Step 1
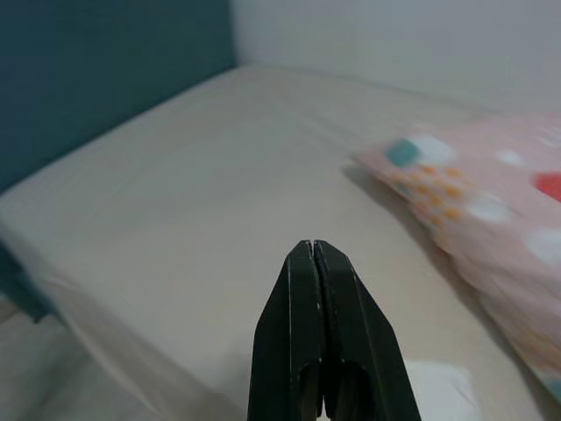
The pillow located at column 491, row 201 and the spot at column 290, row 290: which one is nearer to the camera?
the spot at column 290, row 290

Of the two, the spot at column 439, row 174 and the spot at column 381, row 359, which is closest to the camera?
the spot at column 381, row 359

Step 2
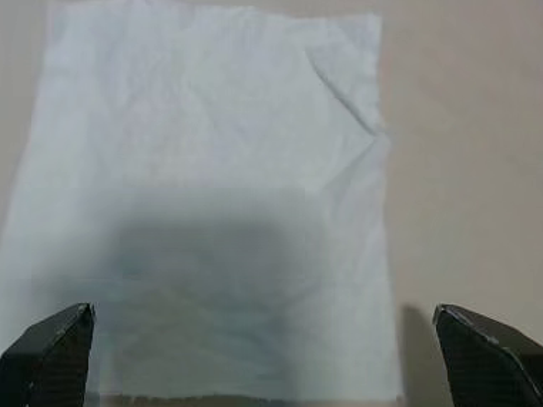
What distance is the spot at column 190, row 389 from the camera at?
about 12.3 centimetres

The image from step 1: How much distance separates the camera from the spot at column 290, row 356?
about 6.7 centimetres

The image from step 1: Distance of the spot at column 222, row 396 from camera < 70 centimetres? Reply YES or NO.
YES

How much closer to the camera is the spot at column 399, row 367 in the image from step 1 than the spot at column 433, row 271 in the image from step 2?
7.4 centimetres

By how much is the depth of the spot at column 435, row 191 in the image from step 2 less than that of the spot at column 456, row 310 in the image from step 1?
27.5 centimetres

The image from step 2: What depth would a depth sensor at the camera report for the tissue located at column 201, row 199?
about 14.3 centimetres

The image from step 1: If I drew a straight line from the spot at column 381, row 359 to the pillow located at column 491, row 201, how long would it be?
about 40.1 centimetres

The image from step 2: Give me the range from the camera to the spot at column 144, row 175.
about 14.5 centimetres

